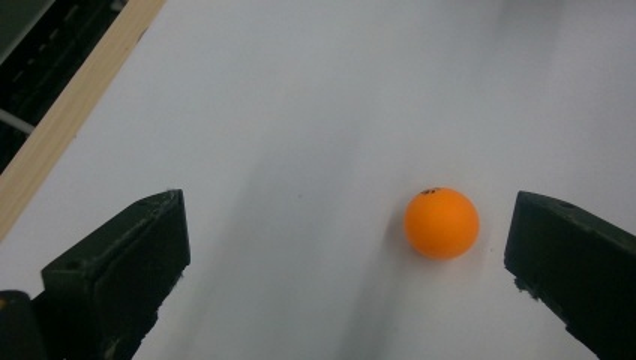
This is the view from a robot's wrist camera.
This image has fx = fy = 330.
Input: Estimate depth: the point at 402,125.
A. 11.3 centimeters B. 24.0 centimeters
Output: B
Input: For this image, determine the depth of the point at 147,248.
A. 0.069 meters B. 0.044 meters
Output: A
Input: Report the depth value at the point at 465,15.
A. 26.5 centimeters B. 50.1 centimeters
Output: A
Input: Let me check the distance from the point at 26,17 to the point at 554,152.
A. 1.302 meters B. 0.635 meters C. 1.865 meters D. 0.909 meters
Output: C
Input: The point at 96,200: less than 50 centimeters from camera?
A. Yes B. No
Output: A
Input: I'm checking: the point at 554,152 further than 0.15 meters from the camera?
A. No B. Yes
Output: B
